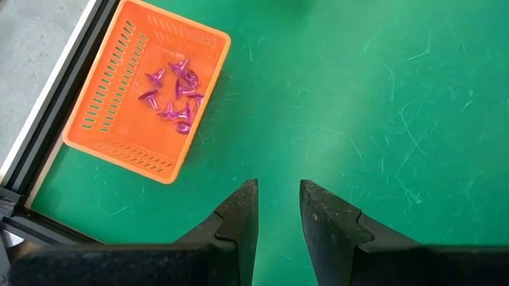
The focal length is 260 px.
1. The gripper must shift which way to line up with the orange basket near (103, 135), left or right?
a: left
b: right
a
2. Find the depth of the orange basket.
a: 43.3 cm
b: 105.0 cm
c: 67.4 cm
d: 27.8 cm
d
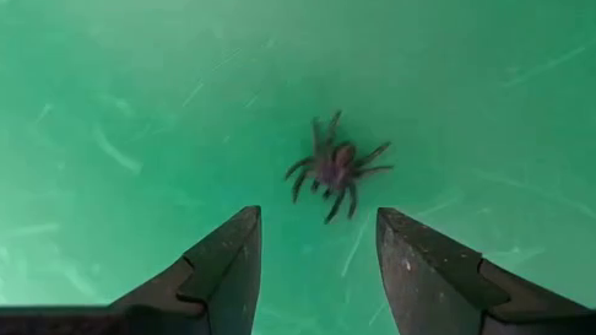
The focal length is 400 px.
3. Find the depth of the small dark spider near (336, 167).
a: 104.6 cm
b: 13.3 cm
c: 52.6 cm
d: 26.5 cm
b
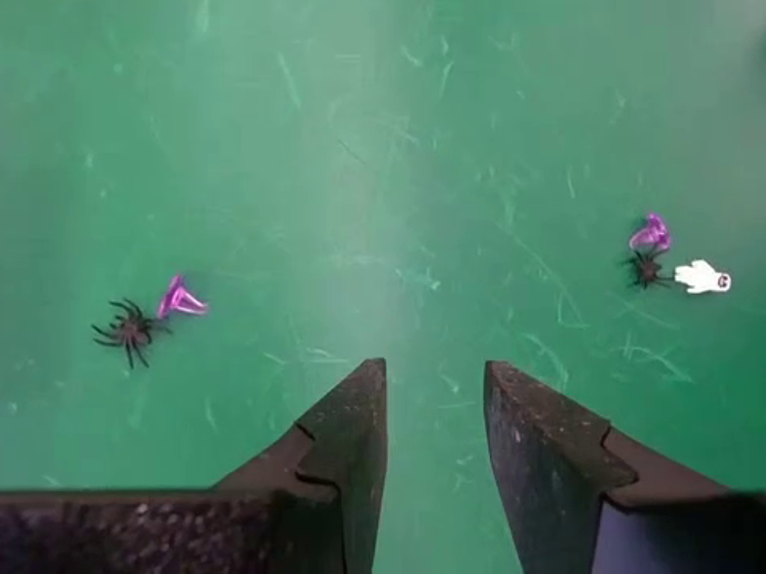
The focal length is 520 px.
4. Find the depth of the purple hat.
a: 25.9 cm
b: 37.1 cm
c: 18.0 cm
a
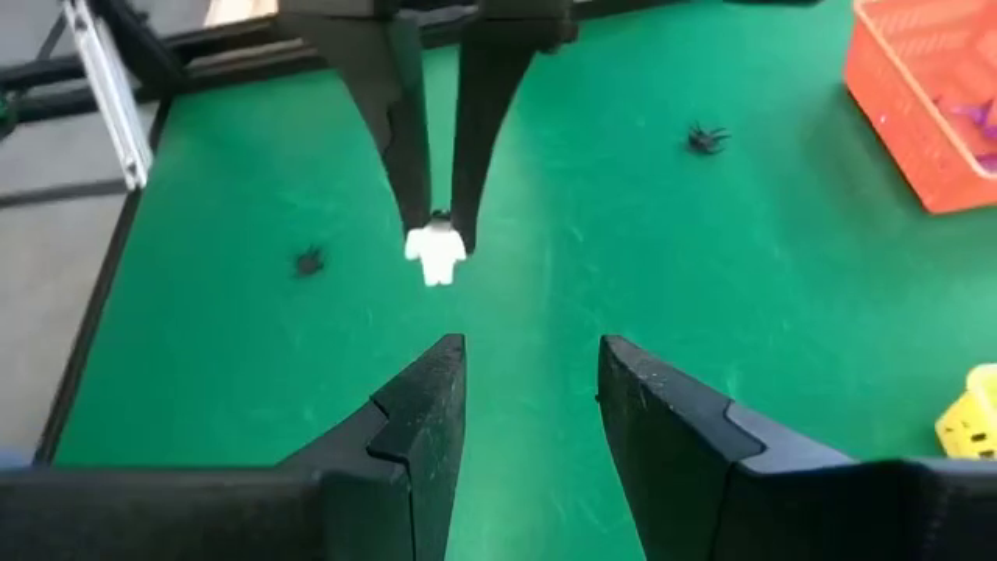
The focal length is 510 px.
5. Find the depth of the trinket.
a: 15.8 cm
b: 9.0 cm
a
